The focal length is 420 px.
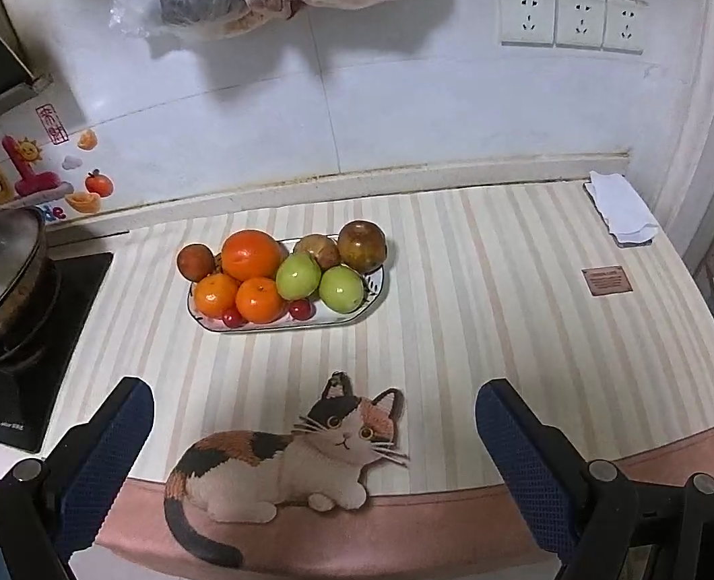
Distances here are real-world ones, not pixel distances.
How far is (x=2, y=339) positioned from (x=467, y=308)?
0.698 metres

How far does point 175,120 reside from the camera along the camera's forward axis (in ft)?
1.864

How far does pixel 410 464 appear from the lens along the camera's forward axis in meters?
0.415

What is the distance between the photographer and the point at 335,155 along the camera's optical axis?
64.7 cm

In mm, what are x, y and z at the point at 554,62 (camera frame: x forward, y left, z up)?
(512, -310, 334)

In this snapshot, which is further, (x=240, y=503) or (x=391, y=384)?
(x=391, y=384)

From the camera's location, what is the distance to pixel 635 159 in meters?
0.643

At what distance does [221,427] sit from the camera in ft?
1.513

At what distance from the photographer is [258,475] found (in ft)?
1.379

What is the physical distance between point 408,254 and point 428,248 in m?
0.032

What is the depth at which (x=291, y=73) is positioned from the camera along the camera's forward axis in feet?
1.736

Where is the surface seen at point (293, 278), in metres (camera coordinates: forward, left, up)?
(0.501, 0.077, 0.014)

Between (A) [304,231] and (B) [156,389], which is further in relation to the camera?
(A) [304,231]

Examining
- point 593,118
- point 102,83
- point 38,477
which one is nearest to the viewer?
point 38,477

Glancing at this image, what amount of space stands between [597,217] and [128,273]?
0.806m

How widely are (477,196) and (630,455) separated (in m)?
0.466

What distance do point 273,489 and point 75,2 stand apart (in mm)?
693

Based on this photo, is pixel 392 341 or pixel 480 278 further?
pixel 480 278

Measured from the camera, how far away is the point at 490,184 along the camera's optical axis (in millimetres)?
681

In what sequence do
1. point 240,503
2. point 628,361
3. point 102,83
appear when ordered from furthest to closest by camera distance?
point 102,83 → point 628,361 → point 240,503

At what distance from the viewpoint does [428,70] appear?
1.749 ft

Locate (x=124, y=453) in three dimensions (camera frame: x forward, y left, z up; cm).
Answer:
(9.1, 6.0, -4.4)

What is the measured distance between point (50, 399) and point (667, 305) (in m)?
0.924
